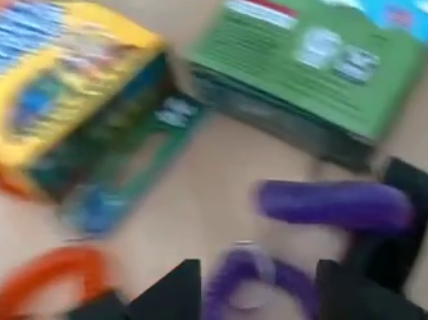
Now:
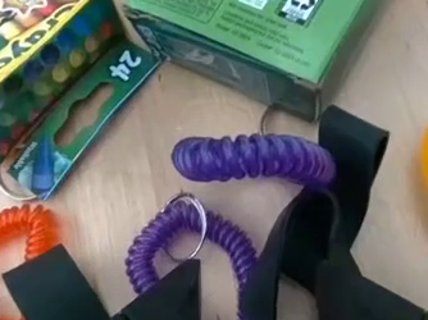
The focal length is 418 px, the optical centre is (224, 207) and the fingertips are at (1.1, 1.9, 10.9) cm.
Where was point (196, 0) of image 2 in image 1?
[258, 59]
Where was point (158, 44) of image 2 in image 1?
[214, 95]
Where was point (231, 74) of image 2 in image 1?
[284, 127]
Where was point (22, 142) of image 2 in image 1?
[80, 185]
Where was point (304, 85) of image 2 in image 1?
[361, 140]
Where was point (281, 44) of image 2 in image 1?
[338, 102]
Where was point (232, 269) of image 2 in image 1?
[299, 316]
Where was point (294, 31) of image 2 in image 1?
[350, 90]
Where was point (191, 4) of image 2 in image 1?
[253, 62]
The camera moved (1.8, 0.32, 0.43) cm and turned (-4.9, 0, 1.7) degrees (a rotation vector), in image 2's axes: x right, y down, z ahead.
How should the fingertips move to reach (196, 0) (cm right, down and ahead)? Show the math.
In image 1: (258, 59)
Lens distortion: small
With the camera's turn undone = (258, 59) rotated by (4.9, 0, -1.7) degrees = (254, 16)
Shift in x = 254 - 196 = 58 px
Pixels from centre = 254 - 224 = 30 px
Depth = (focal length * move right - pixels from centre * move ahead) / shift = (418 * 1.8 - 30 * 0.43) / 58 = (752.4 - 12.9) / 58 = 739.5 / 58 = 12.8 cm
Right of the camera = (x - centre x) * depth / focal length = (196 - 224) * 12.8 / 418 = -0.9 cm
Down from the camera = (y - centre y) * depth / focal length = (0 - 207) * 12.8 / 418 = -6.3 cm
Offset = (right, down, depth) - fingertips = (-0.9, -6.3, 12.8) - (1.1, 1.9, 10.9) = (-2.0, -8.2, 1.9) cm
Between the fingers? no
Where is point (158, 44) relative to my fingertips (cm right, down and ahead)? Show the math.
In image 1: (214, 95)
Lens distortion: small
With the camera's turn undone = (214, 95) rotated by (4.9, 0, -1.7) degrees = (210, 56)
Shift in x = 210 - 158 = 52 px
Pixels from centre = 210 - 224 = -14 px
Depth = (focal length * move right - pixels from centre * move ahead) / shift = (418 * 1.8 - (-14) * 0.43) / 52 = (752.4 - (-6.02)) / 52 = 758.42 / 52 = 14.6 cm
Right of the camera = (x - centre x) * depth / focal length = (158 - 224) * 14.6 / 418 = -2.3 cm
Down from the camera = (y - centre y) * depth / focal length = (44 - 207) * 14.6 / 418 = -5.7 cm
Offset = (right, down, depth) - fingertips = (-2.3, -5.7, 14.6) - (1.1, 1.9, 10.9) = (-3.4, -7.6, 3.7) cm
Between the fingers? no
